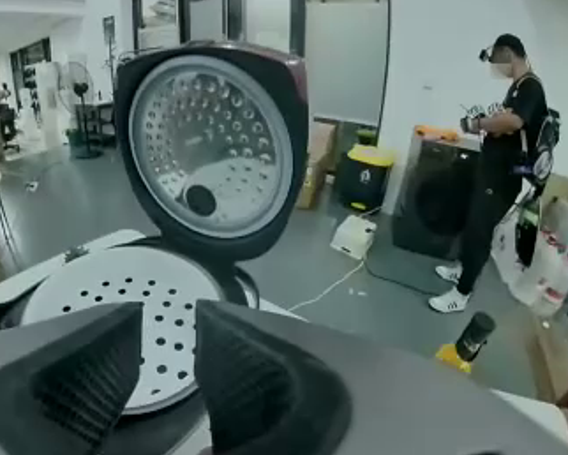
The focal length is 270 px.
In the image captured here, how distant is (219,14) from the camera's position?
8.446 feet

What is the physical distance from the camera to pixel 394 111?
99.95 inches

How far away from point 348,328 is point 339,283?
35.1 cm

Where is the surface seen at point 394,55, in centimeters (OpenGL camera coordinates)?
(114.5, 149.1, -229.3)

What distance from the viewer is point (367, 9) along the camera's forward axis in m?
2.28

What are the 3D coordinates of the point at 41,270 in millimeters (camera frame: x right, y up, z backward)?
(-501, -125, -422)

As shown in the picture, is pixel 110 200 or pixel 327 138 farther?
pixel 327 138

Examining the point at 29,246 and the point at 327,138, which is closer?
the point at 29,246

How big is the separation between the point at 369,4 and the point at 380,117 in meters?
1.14

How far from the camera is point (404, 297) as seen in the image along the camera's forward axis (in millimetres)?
1823

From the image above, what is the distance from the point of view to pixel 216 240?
1.179 feet

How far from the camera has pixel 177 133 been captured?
29.9 centimetres

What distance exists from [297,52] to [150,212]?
295.4 cm

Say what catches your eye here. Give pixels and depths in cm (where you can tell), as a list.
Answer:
- tray [166, 335]
- lid [209, 147]: 29.9 cm

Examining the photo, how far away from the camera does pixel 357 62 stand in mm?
2578

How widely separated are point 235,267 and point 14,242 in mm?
2144

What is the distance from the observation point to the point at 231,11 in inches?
99.79

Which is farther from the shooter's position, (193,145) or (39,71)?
(39,71)
